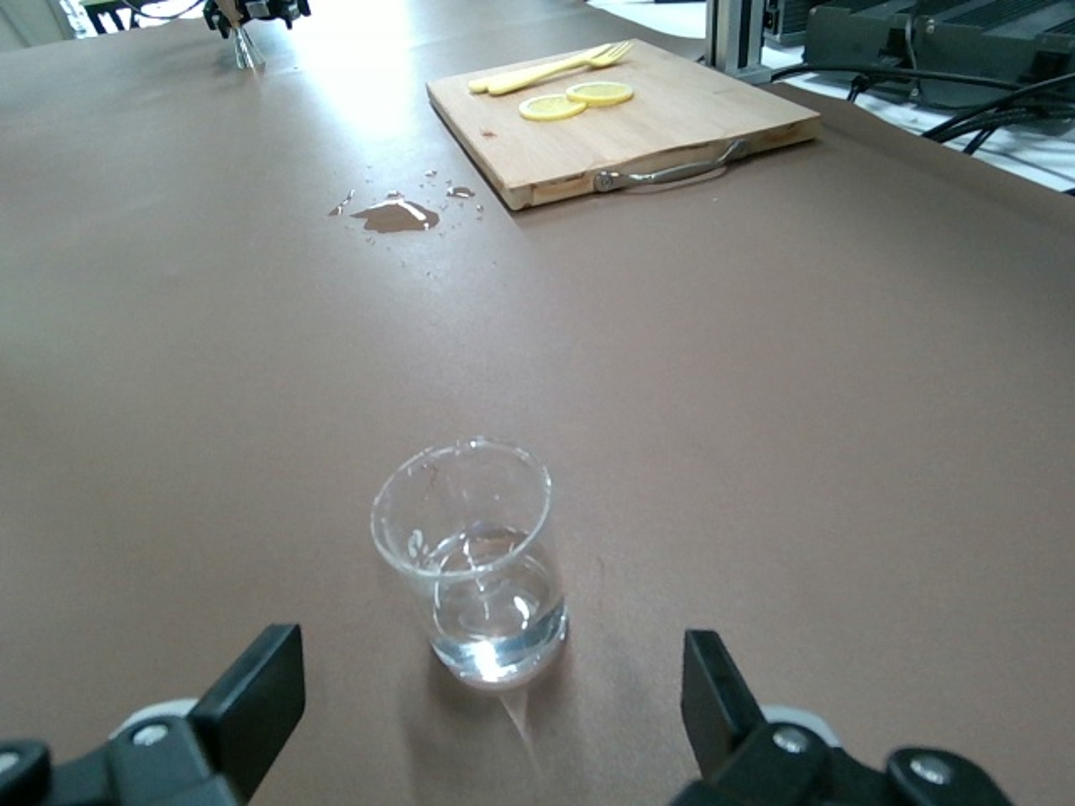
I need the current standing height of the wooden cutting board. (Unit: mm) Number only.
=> 18
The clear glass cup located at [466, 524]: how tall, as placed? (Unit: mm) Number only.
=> 45
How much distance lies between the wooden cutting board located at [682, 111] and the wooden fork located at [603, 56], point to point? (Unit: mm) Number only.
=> 185
